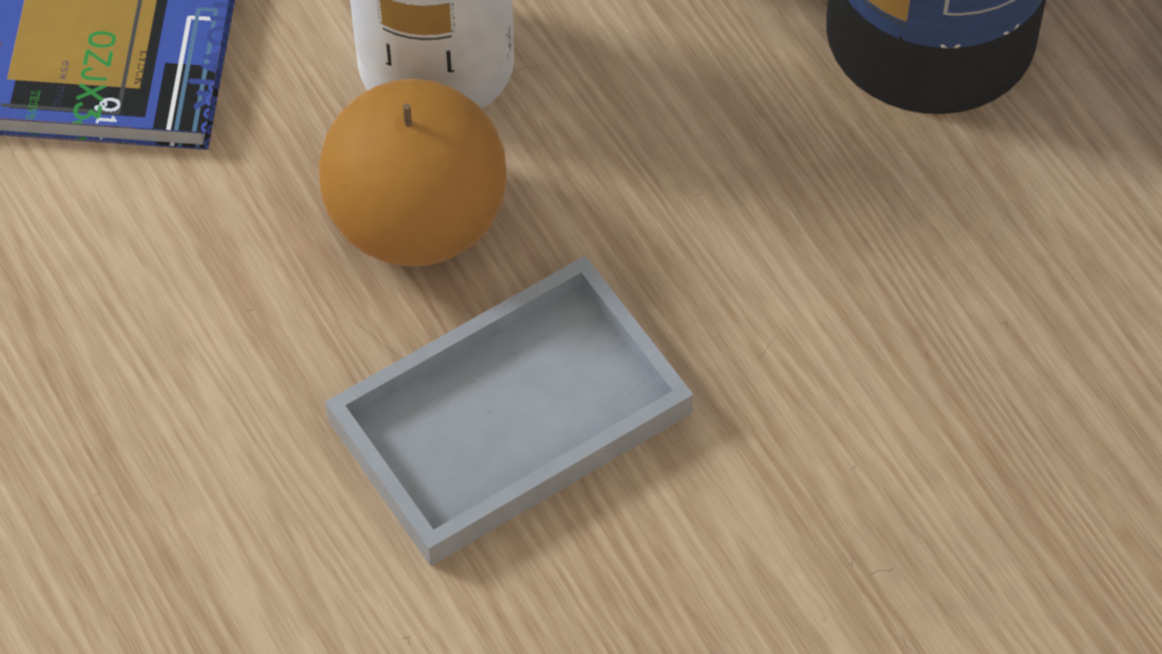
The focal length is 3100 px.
<question>Depth estimate for the tray near (508, 409), please.
A. 82.8 inches
B. 40.5 inches
C. 169.6 inches
D. 347.0 inches</question>
<answer>B</answer>
<question>Depth estimate for the spot at pixel (619, 534), please.
A. 39.7 inches
B. 68.8 inches</question>
<answer>A</answer>
<question>Depth estimate for the spot at pixel (622, 42), please.
A. 43.6 inches
B. 84.5 inches</question>
<answer>A</answer>
<question>Depth estimate for the spot at pixel (484, 520), please.
A. 39.4 inches
B. 19.7 inches
C. 78.7 inches</question>
<answer>A</answer>
